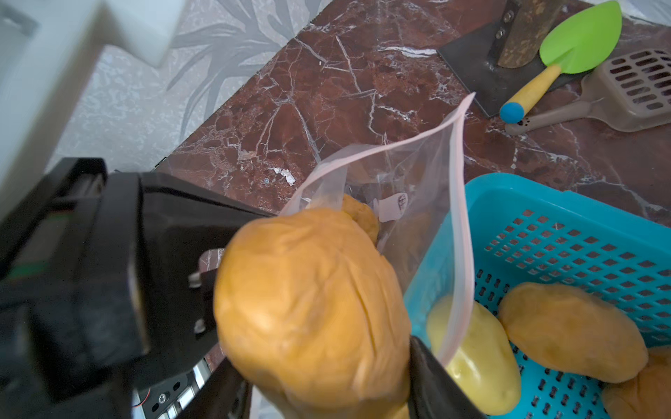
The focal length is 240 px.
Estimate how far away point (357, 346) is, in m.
0.061
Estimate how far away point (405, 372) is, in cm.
7.5
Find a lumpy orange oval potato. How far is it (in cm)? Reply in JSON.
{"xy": [312, 301], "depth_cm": 6.1}
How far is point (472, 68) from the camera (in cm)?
34.3
